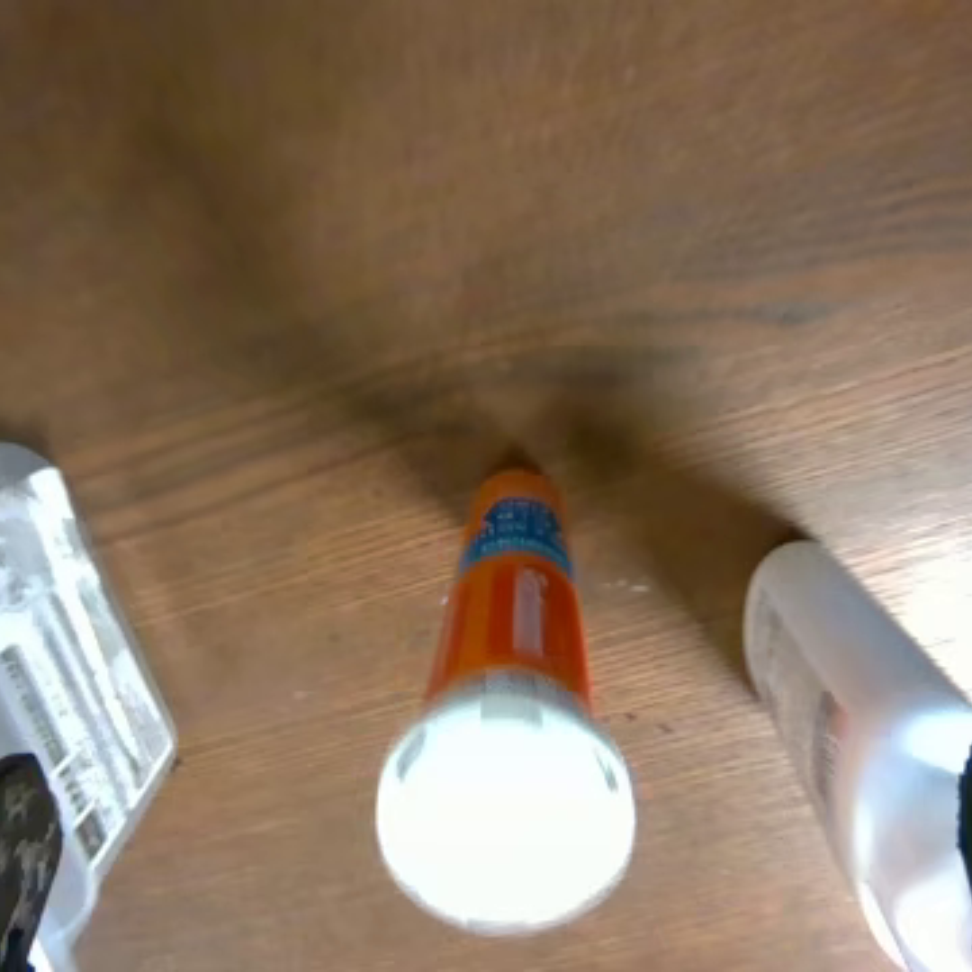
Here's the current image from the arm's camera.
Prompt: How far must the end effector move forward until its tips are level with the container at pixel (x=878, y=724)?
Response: Approx. 5.5 centimetres

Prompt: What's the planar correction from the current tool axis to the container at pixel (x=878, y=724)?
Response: Right 7.4 centimetres, then down 3.5 centimetres

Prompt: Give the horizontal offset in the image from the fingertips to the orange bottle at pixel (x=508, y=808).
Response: Right 0.5 centimetres

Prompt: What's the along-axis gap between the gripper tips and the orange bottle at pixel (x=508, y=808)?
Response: Approx. 2.6 centimetres

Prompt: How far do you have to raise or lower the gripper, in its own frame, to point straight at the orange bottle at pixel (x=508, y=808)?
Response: Down 2.6 centimetres

